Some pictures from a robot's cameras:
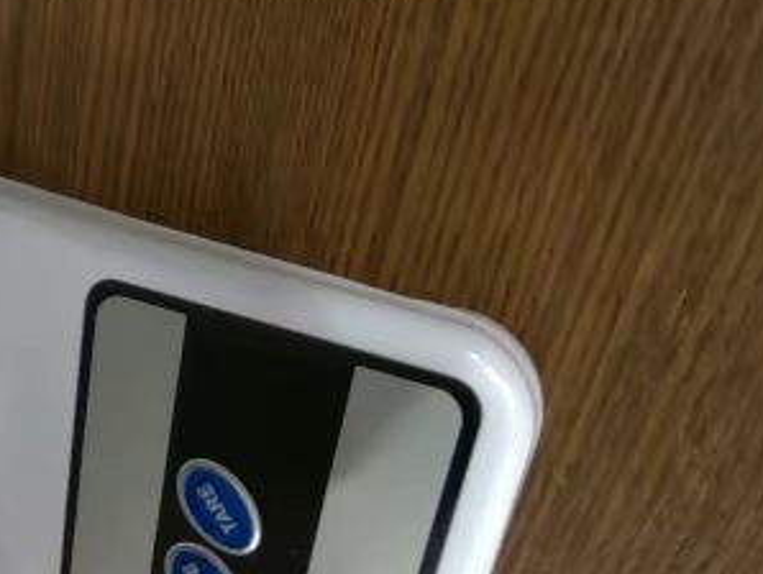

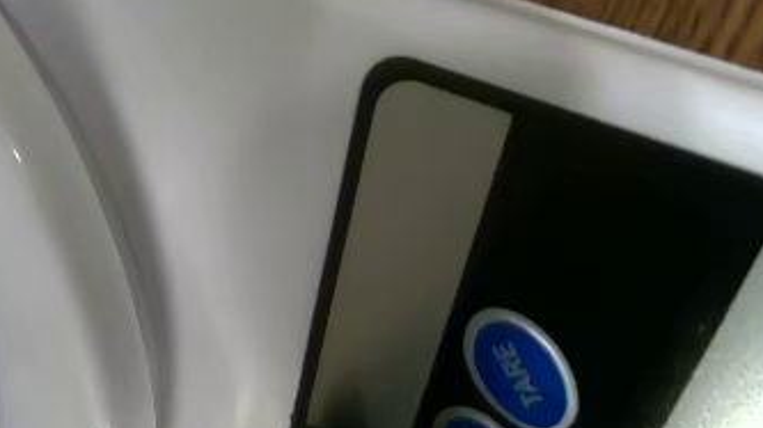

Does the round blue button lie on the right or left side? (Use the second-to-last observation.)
left
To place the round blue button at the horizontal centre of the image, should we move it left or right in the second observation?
left
